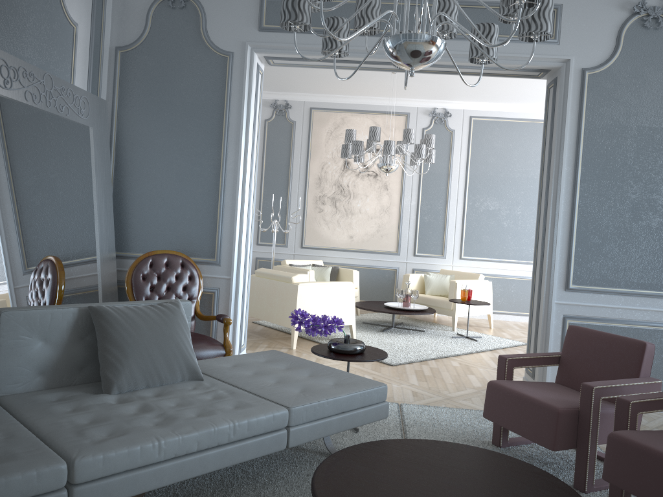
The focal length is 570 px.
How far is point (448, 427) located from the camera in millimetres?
3111

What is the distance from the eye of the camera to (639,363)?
2614mm

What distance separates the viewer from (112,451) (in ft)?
5.44

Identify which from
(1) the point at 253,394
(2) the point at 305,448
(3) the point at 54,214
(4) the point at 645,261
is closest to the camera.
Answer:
(1) the point at 253,394

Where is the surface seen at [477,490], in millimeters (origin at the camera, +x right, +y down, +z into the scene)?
(470, 812, 1847)

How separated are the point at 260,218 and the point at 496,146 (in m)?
3.18

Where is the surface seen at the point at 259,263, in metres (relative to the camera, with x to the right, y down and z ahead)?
(-0.94, 0.32, 7.57)

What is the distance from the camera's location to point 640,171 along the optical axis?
3685 mm

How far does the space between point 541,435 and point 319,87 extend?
540 centimetres

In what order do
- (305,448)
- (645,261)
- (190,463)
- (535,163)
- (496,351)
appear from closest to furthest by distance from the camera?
1. (190,463)
2. (305,448)
3. (645,261)
4. (496,351)
5. (535,163)

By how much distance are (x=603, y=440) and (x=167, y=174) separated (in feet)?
9.87

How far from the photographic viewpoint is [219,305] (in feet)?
12.8

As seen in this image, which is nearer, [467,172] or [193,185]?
[193,185]

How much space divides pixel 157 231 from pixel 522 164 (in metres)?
5.02

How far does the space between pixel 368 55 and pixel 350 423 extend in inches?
59.2

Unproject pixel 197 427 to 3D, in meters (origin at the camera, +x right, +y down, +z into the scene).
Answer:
(-0.44, 0.62, 1.88)

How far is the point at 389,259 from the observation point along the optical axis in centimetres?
744

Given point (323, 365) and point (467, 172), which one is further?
point (467, 172)

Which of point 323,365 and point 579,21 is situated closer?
point 323,365

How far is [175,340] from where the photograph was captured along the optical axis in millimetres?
2365

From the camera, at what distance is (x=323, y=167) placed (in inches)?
295

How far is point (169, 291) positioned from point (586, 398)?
246 cm

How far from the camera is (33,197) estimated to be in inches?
117
